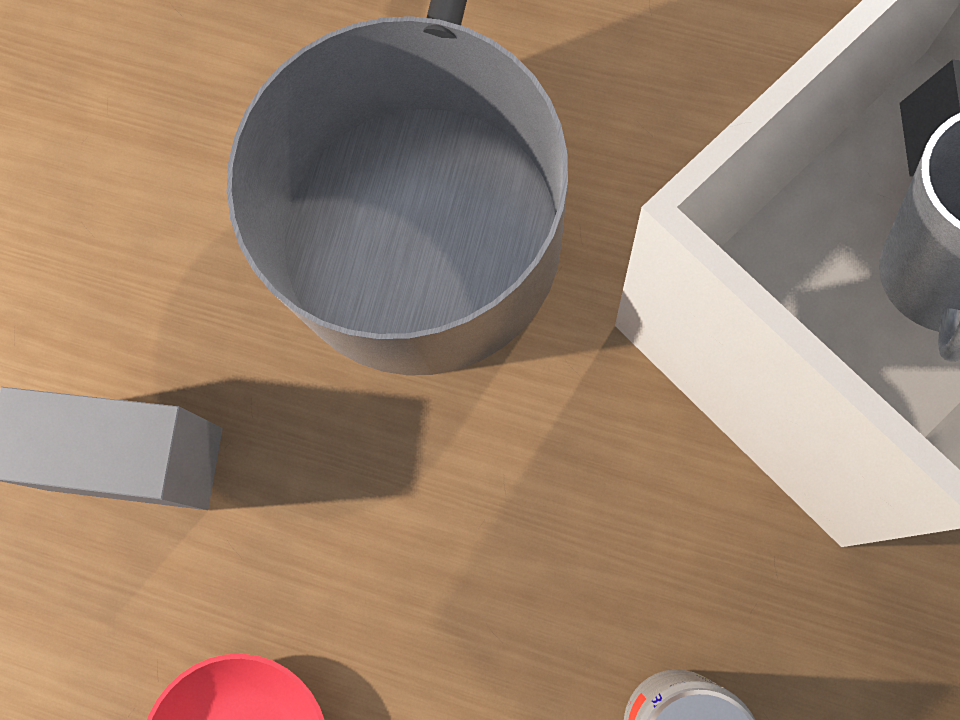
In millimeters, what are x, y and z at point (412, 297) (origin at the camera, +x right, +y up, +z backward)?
(-46, 42, -705)

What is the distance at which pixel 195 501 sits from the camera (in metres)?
0.661

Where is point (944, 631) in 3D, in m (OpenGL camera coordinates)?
(0.284, -0.166, -0.639)

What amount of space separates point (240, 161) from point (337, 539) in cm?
24.6

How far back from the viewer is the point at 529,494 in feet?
2.213

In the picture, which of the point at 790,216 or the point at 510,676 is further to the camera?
the point at 790,216

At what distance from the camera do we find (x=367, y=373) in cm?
69.9

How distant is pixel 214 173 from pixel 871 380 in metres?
0.469

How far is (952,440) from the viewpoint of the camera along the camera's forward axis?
22.75 inches

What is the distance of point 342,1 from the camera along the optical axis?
29.98 inches

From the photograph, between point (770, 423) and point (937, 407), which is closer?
point (770, 423)

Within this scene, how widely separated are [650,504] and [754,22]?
34.8cm

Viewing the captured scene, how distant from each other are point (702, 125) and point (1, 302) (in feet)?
1.652

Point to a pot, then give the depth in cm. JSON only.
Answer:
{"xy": [403, 191], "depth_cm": 72.2}

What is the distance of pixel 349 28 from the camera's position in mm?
628

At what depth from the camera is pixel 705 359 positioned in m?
0.583

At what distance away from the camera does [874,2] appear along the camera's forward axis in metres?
0.495
